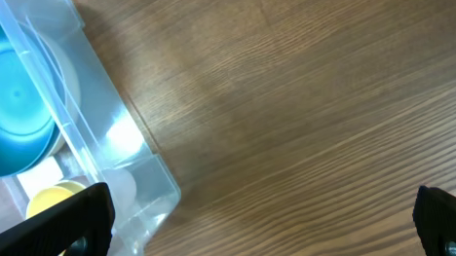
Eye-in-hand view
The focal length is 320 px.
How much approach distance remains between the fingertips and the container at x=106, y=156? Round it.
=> 0.20 meters.
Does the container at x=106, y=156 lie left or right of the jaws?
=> Left.
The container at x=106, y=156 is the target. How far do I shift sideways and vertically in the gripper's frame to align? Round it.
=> Left: 0.18 meters / down: 0.14 meters.
